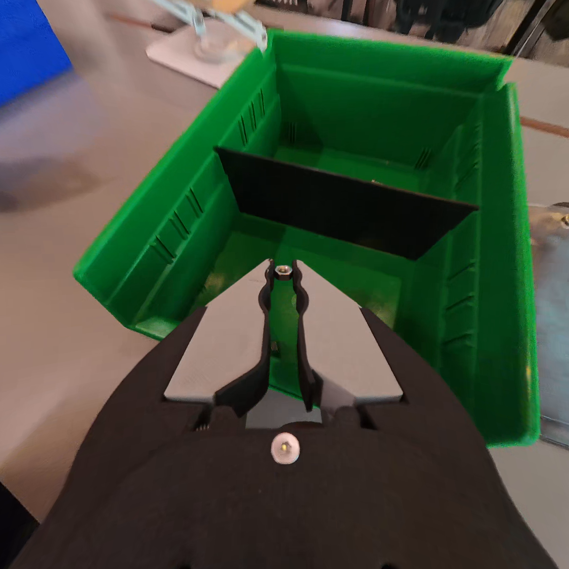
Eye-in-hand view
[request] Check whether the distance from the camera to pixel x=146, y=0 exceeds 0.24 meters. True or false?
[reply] true
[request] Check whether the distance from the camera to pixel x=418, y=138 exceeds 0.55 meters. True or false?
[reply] false
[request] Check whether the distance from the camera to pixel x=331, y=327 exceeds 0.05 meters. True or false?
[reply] true
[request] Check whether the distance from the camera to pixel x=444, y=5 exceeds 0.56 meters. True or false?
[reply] true
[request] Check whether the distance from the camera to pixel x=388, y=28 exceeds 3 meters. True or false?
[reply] false
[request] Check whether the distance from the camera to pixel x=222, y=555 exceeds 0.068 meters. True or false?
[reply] false
